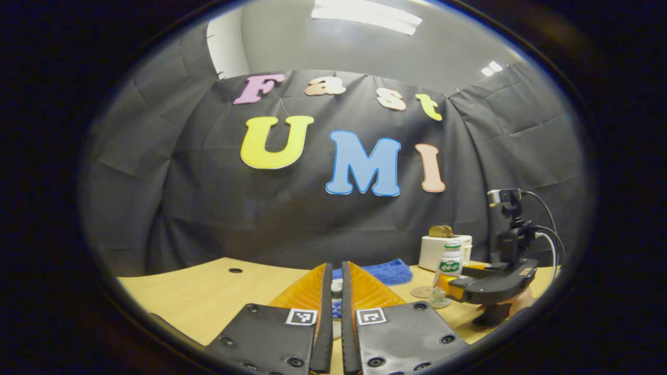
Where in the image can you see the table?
(208,291)

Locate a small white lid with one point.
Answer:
(336, 285)

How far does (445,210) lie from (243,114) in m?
1.237

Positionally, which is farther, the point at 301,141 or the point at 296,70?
the point at 296,70

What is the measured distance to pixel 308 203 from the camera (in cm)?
68.5

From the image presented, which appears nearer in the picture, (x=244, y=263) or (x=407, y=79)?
(x=244, y=263)

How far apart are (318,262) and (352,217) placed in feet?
0.878

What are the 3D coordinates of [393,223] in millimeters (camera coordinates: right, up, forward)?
(247, -163, 709)

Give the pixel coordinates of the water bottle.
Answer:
(448, 262)

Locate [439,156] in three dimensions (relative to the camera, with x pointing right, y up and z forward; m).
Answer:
(0.575, 0.226, 0.809)

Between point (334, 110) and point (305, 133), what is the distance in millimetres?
229

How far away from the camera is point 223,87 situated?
739mm

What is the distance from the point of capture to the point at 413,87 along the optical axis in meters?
0.919

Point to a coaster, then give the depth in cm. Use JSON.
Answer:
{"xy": [418, 291], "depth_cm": 37.3}

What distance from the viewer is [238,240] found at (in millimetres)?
623

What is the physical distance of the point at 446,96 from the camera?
0.936 meters

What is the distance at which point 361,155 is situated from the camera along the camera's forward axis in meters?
0.746

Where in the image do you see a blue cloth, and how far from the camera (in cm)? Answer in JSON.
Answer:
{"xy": [383, 270], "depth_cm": 54.9}

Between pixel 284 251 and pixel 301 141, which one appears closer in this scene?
pixel 284 251

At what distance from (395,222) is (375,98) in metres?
0.808

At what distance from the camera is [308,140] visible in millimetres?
732

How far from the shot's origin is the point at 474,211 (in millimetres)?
670
